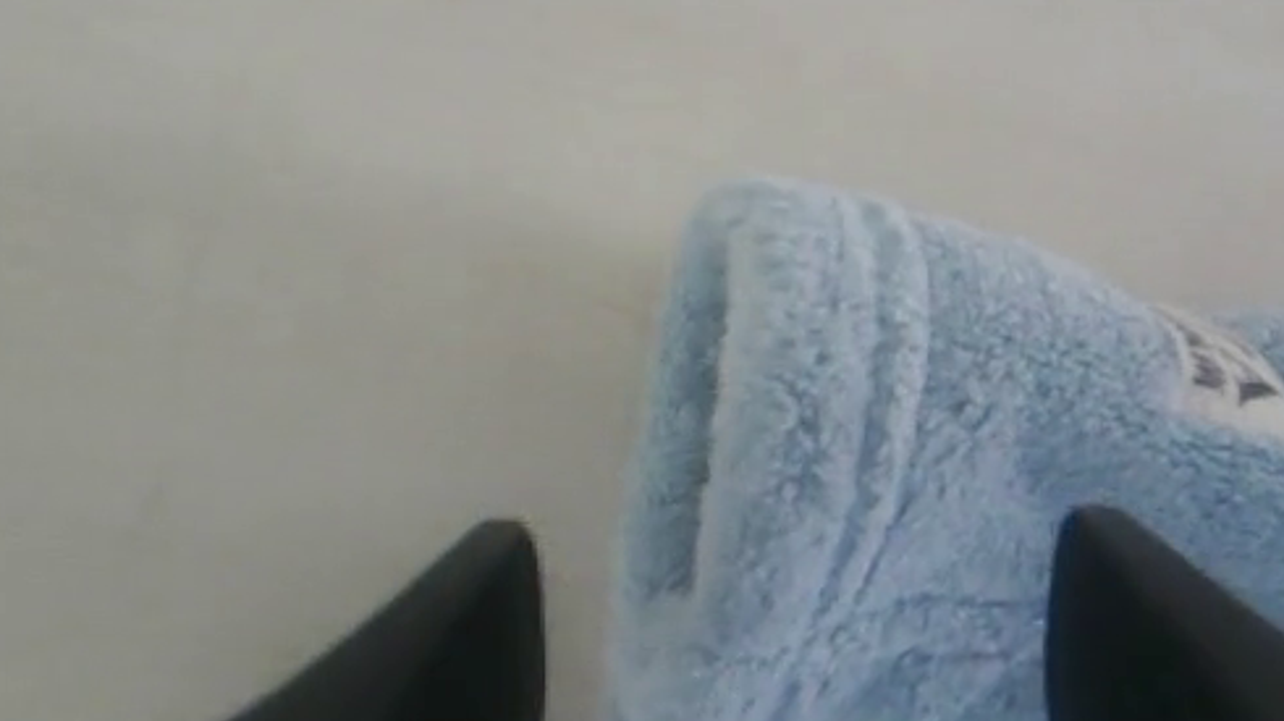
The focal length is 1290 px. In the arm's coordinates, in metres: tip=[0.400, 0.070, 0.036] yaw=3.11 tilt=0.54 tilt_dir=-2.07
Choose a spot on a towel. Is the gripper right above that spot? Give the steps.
Towel: pixel (855, 646)
Where the gripper would land: (779, 648)
Error right in the picture ≈ 0.010 m
Error up in the picture ≈ -0.001 m
Picture right, in the arm's axes = (cos(yaw), sin(yaw)) = (cos(3.11), sin(3.11)) = (-1.000, 0.032)
Picture up, in the arm's axes = (-sin(yaw), cos(yaw)) = (-0.032, -1.000)
Move = error right · picture right + error up · picture up = 0.010 · (-1.000, 0.032) + (-0.001) · (-0.032, -1.000) = (-0.010, 0.001) m
New position = tip + move = (0.400, 0.070) + (-0.010, 0.001) = (0.390, 0.071) m
Distance to move = √((-0.010)² + 0.001²) = 0.010 m
Lined up (within 0.02 m)? 0.010 < 0.02, so yes
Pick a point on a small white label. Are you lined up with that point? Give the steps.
Small white label: pixel (1225, 373)
Where the gripper would land: (779, 648)
Error right in the picture ≈ 0.052 m
Error up in the picture ≈ 0.030 m
Picture right, in the arm's axes = (cos(yaw), sin(yaw)) = (cos(3.11), sin(3.11)) = (-1.000, 0.032)
Picture up, in the arm's axes = (-sin(yaw), cos(yaw)) = (-0.032, -1.000)
Move = error right · picture right + error up · picture up = 0.052 · (-1.000, 0.032) + 0.030 · (-0.032, -1.000) = (-0.053, -0.028) m
New position = tip + move = (0.400, 0.070) + (-0.053, -0.028) = (0.347, 0.042) m
Distance to move = √((-0.053)² + (-0.028)²) = 0.060 m
Lined up (within 0.02 m)? 0.060 ≥ 0.02, so no
